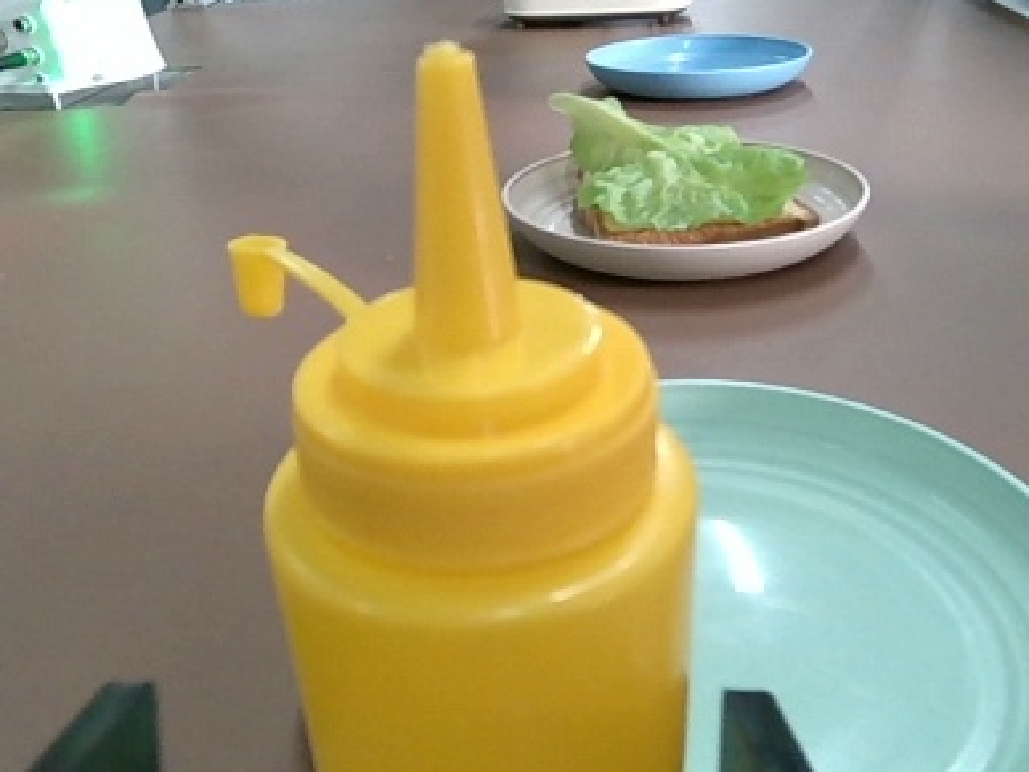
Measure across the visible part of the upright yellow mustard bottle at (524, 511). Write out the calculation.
Actual size: about 4.4 cm
Endpoints: (267, 542), (696, 491)
Apparent size = sqrt((696 - 267)^2 + (542 - 491)^2) = 432 px
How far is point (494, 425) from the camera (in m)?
0.09
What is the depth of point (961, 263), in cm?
51.2
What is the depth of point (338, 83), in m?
1.01
